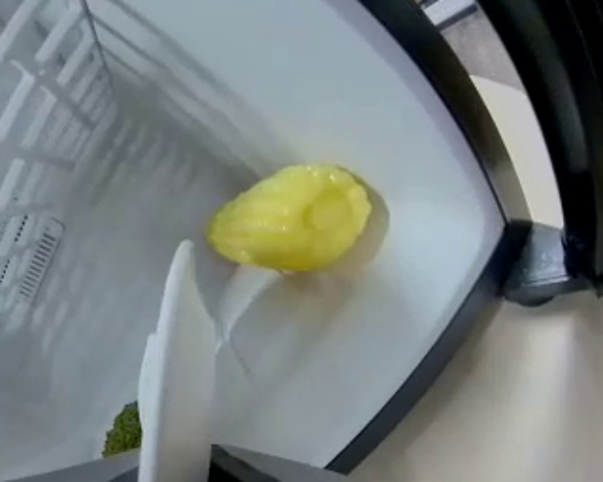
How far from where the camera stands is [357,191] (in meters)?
0.13

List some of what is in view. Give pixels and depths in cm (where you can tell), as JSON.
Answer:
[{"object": "yellow food", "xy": [293, 217], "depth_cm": 11.6}, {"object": "plate", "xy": [172, 383]}]

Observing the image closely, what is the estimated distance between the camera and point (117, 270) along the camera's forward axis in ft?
0.73

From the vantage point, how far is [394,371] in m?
0.10

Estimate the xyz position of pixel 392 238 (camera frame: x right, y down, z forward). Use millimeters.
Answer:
(40, -2, 134)

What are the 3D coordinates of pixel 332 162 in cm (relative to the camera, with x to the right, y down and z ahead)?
(1.5, -3.5, 13.6)

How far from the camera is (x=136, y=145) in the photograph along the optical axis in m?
0.22

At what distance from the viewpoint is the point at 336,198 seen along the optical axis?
0.12m

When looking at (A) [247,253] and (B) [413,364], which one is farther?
(A) [247,253]

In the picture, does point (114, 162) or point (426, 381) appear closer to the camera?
point (426, 381)

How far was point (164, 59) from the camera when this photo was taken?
0.365 feet

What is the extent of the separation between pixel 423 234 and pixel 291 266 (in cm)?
5.8

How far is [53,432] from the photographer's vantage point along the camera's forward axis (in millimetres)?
186

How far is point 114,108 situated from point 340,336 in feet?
0.78

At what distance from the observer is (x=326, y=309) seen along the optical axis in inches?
5.30

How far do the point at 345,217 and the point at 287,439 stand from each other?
9.7cm

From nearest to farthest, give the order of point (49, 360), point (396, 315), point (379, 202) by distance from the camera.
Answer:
point (396, 315) < point (379, 202) < point (49, 360)

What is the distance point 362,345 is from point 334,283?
1.34 inches
